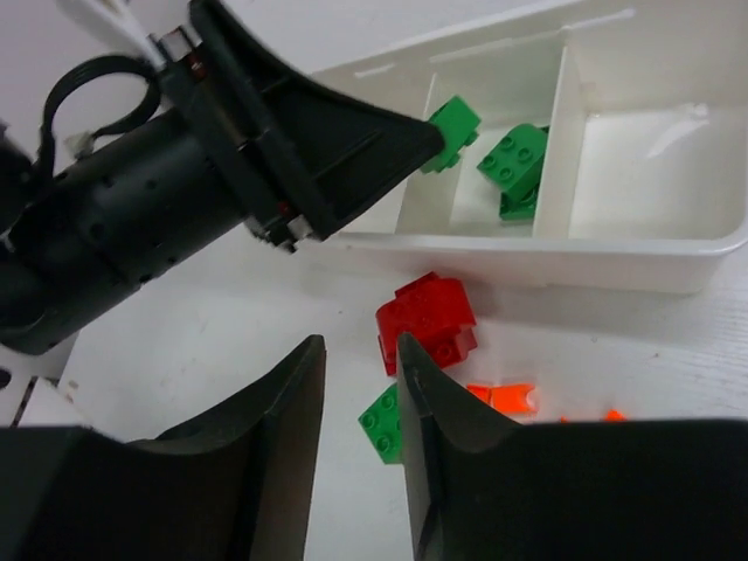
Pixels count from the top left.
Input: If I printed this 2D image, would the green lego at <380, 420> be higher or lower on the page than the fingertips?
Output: lower
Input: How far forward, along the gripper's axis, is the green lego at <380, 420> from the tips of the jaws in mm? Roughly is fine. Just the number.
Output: 27
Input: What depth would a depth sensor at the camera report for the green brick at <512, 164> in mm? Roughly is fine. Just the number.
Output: 291
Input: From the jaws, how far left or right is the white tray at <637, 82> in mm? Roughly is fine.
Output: right by 161
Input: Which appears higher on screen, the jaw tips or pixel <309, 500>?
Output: the jaw tips
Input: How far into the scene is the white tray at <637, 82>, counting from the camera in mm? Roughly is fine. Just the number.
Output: 271
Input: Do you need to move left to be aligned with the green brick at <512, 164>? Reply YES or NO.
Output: NO
